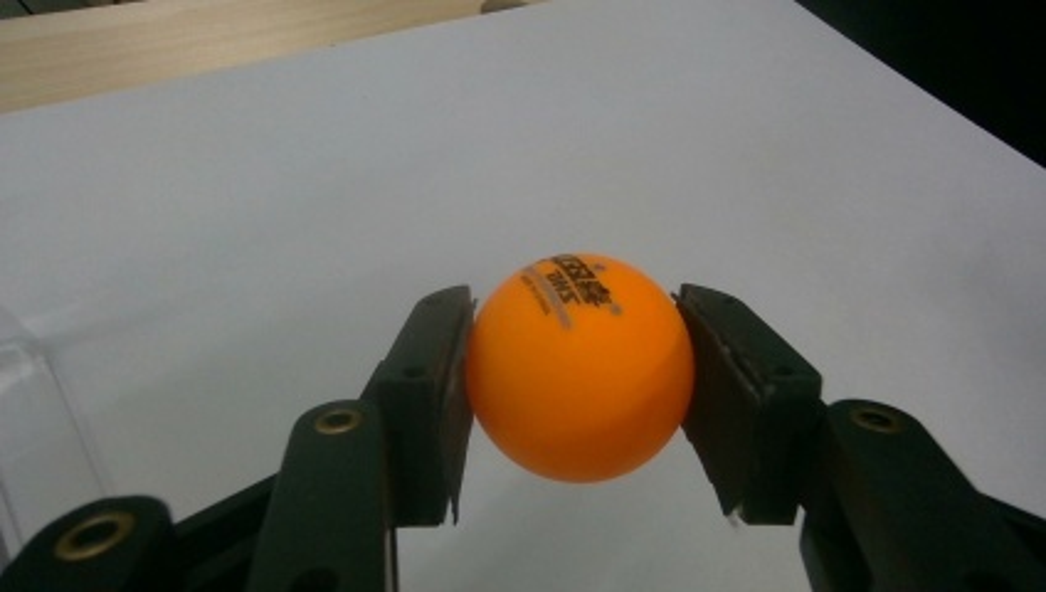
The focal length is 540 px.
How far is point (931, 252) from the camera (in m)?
0.313
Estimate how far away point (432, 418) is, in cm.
7.0
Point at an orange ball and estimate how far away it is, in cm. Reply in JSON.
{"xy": [578, 361], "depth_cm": 6.8}
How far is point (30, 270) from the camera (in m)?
0.189
